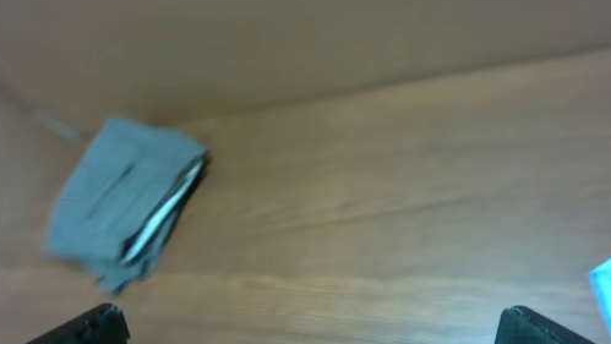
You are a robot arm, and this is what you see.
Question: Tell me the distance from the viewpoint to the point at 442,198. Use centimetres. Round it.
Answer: 55 centimetres

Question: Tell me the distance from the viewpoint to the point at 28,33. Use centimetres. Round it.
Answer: 78 centimetres

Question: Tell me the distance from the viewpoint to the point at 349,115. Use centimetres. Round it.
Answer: 73 centimetres

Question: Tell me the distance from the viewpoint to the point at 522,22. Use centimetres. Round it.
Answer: 60 centimetres

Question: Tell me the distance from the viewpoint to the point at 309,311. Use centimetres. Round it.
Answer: 52 centimetres

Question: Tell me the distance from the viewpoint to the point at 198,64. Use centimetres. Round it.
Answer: 77 centimetres

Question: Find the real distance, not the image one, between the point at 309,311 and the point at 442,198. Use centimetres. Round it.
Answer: 24 centimetres

